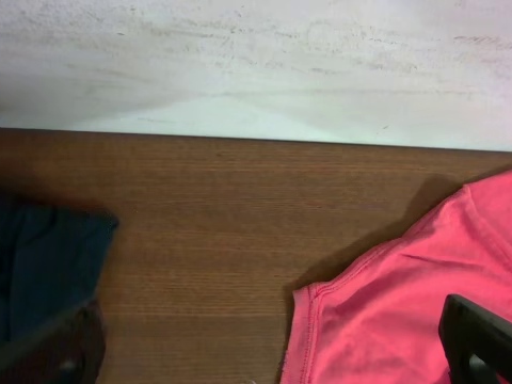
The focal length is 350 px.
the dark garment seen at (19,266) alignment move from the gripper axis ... Left 0.157 meters, then down 0.062 meters.
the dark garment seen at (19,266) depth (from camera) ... 0.212 meters.
